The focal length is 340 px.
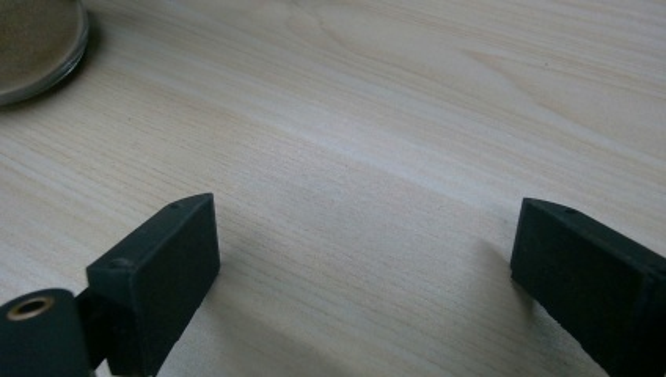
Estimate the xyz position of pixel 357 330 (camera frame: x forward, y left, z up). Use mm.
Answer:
(120, -9, -50)

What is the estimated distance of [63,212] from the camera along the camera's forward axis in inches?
5.64

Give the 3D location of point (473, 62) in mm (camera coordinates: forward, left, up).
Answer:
(184, -77, 68)

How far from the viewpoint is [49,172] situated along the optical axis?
6.01 inches

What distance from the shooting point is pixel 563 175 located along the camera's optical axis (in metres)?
0.149

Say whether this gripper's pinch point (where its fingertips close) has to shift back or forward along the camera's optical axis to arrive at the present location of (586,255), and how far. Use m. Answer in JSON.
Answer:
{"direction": "back", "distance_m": 0.040}

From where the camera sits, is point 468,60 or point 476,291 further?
point 468,60

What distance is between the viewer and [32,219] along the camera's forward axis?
14.2 cm

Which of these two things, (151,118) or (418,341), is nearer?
(418,341)

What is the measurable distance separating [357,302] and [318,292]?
0.015 meters

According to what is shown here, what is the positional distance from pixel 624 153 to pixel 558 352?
100 mm

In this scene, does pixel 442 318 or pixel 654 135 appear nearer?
pixel 442 318

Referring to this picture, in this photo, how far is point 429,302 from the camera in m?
0.124

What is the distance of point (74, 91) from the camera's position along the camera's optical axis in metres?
0.177

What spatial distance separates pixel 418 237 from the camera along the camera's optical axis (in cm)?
13.6

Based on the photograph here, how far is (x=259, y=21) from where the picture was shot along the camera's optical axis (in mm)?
203

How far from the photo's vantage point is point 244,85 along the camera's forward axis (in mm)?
177

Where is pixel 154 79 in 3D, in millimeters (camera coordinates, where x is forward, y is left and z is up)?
(180, 94, 58)

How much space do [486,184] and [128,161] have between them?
0.161 meters

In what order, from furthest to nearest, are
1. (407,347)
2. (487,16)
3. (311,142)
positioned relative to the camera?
(487,16), (311,142), (407,347)

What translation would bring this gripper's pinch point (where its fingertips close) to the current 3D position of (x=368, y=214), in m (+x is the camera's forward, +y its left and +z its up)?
(0.029, -0.006, -0.004)

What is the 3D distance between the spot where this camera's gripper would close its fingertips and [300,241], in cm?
3.5

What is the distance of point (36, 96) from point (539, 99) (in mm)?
256

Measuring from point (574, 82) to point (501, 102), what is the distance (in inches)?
1.74

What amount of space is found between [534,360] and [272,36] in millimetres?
195

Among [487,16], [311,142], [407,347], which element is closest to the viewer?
[407,347]

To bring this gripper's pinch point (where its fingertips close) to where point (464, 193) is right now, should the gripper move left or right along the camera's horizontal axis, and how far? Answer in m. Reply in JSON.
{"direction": "right", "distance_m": 0.047}
